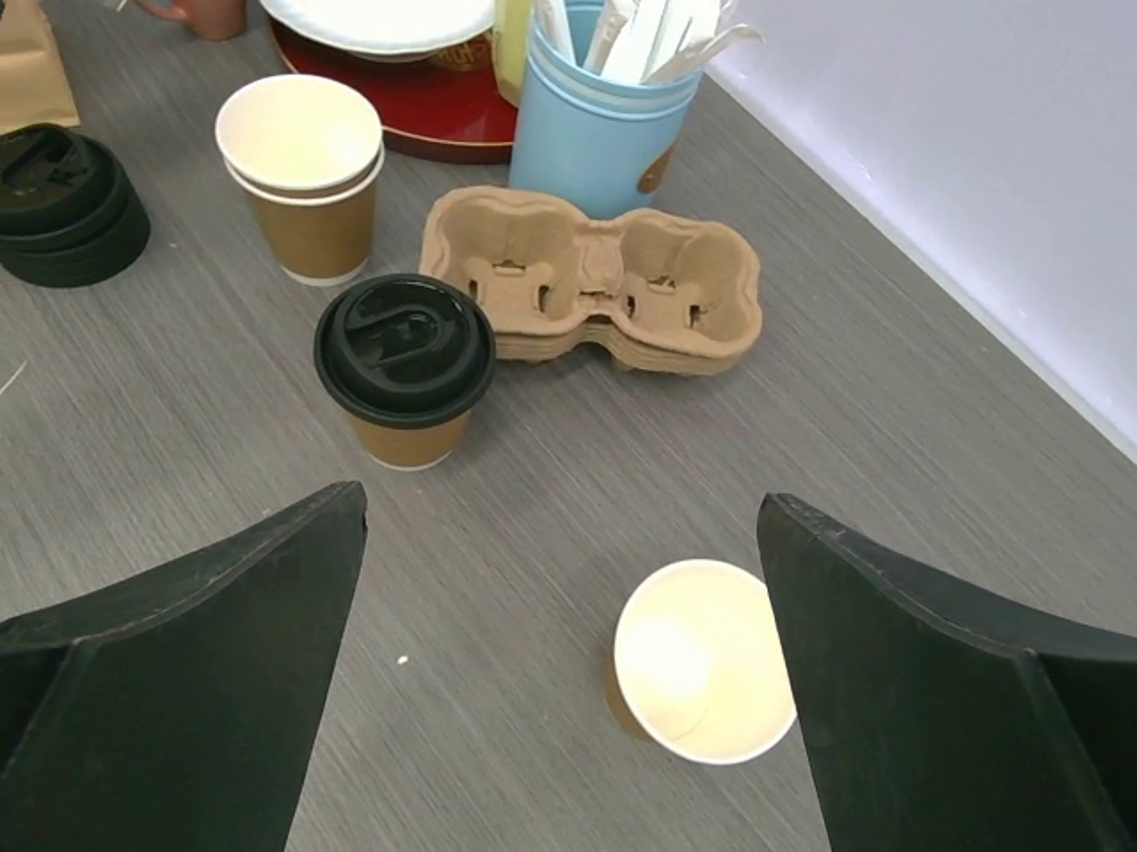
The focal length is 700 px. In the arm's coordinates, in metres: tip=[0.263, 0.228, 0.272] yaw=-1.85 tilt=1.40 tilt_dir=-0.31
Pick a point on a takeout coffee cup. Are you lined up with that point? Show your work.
Takeout coffee cup: at (697, 657)
Going straight down, the gripper lands at: (476, 697)
Offset right in the image ≈ 0.121 m
Offset up in the image ≈ 0.023 m
Image right, in the arm's axes = (cos(yaw), sin(yaw)) = (cos(-1.85), sin(-1.85)) = (-0.276, -0.961)
Image up, in the arm's axes = (-sin(yaw), cos(yaw)) = (0.961, -0.276)
Move = offset right × image right + offset up × image up = 0.121 × (-0.276, -0.961) + 0.023 × (0.961, -0.276) = (-0.011, -0.123) m
Goal = tip + move = (0.263, 0.228) + (-0.011, -0.123) = (0.252, 0.105) m
Distance to move = √((-0.011)² + (-0.123)²) = 0.123 m
Lined up (within 0.02 m)? 0.123 ≥ 0.02, so no
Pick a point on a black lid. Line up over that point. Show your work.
Black lid: at (57, 176)
Going straight down, the gripper lands at: (476, 697)
Offset right in the image ≈ -0.269 m
Offset up in the image ≈ 0.270 m
Image right, in the arm's axes = (cos(yaw), sin(yaw)) = (cos(-1.85), sin(-1.85)) = (-0.276, -0.961)
Image up, in the arm's axes = (-sin(yaw), cos(yaw)) = (0.961, -0.276)
Move = offset right × image right + offset up × image up = -0.269 × (-0.276, -0.961) + 0.270 × (0.961, -0.276) = (0.334, 0.184) m
Goal = tip + move = (0.263, 0.228) + (0.334, 0.184) = (0.597, 0.412) m
Distance to move = √(0.334² + 0.184²) = 0.381 m
Lined up already (within 0.02 m)? 0.381 ≥ 0.02, so no
